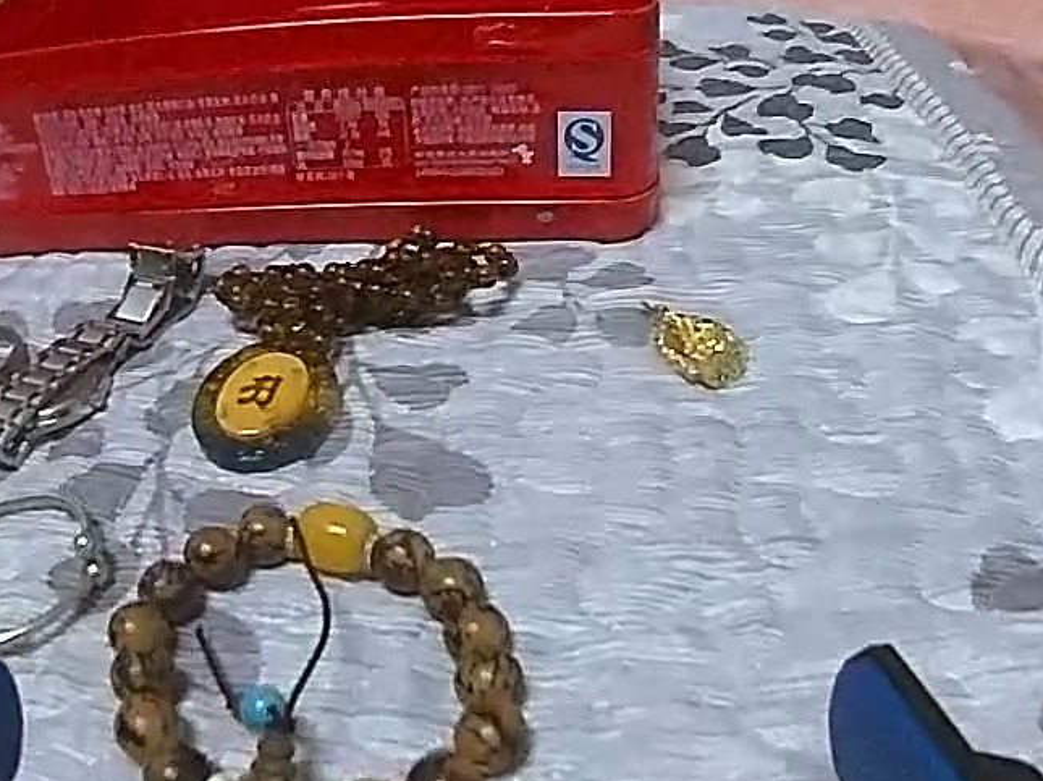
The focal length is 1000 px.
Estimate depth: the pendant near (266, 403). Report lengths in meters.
0.222 m.
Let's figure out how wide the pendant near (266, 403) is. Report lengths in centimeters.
That'd be about 3.5 cm.
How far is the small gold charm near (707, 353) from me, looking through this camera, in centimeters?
The depth is 22.8 cm.
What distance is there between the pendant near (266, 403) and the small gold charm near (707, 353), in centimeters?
Around 10.3 cm, point to point.
